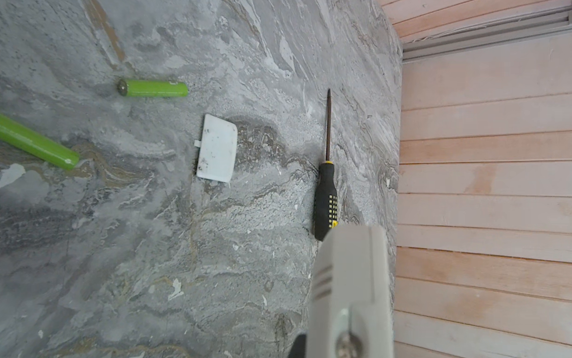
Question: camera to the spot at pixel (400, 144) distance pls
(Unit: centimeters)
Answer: About 73.5 cm.

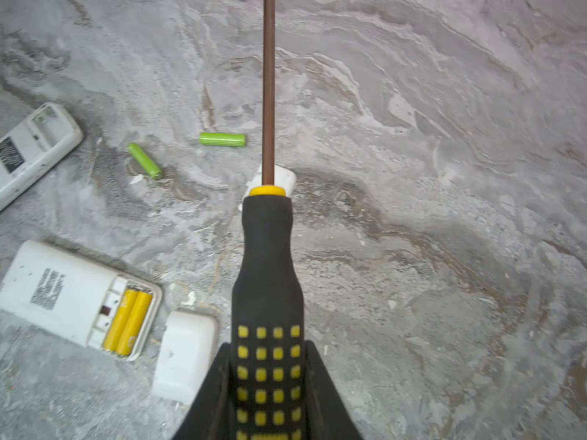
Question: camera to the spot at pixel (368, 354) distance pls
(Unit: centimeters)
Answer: About 18.5 cm.

